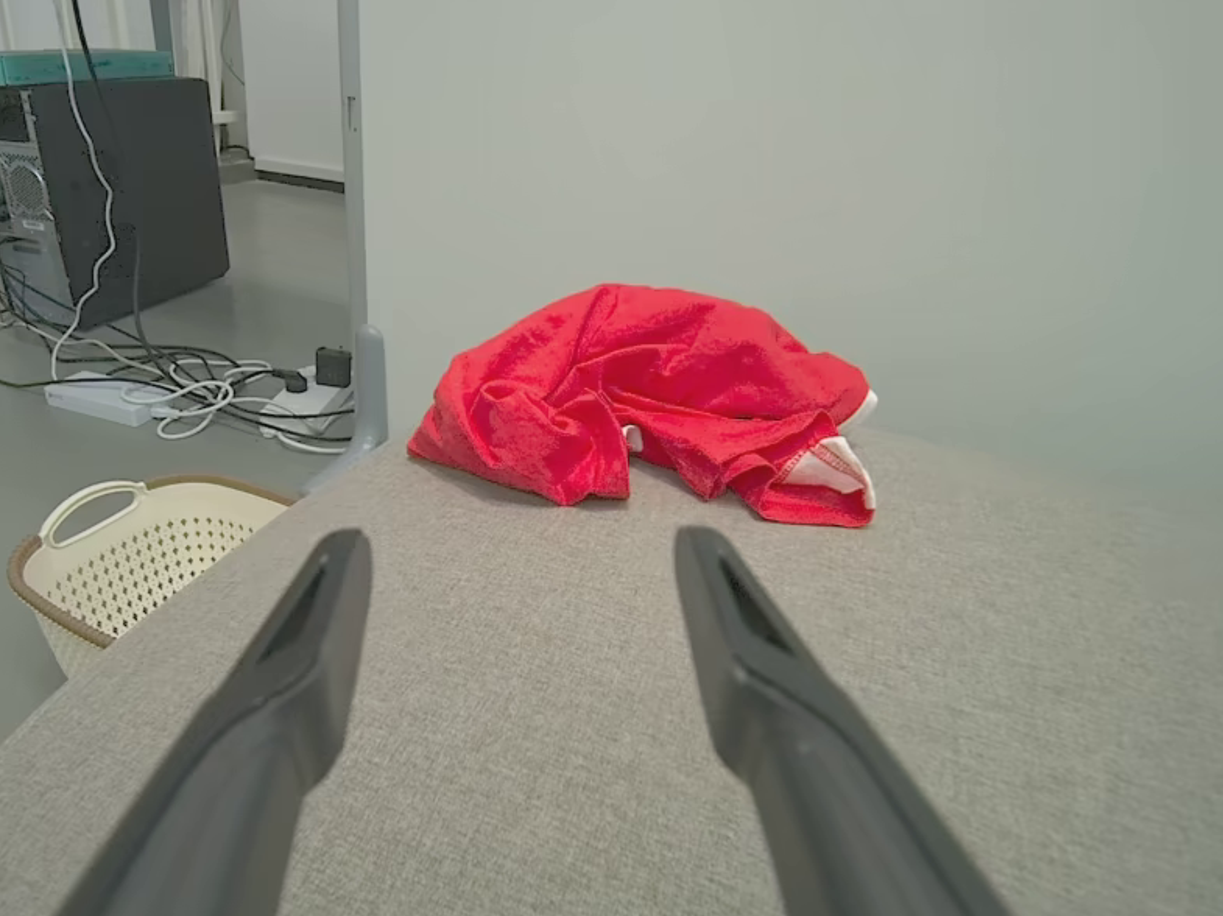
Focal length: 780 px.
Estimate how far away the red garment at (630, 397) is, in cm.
46.0
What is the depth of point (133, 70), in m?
1.394
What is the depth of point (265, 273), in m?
2.076
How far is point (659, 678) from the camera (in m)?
0.284
